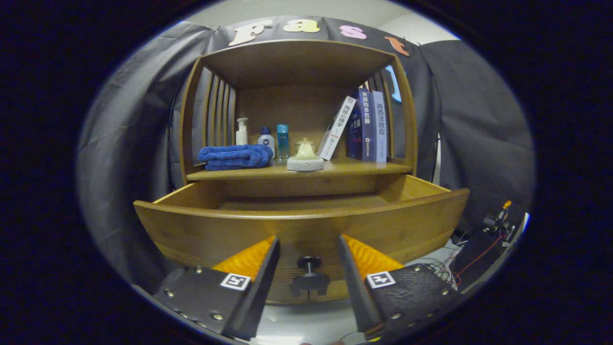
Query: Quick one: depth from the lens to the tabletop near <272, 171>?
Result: 30.2 cm.
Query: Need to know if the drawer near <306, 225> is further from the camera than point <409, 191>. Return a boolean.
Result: False
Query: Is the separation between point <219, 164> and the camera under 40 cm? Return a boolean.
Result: True
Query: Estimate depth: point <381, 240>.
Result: 15.7 cm.
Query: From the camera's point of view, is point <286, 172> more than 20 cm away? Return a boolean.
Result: True
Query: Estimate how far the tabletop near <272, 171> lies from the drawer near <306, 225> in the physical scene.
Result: 18.6 cm.
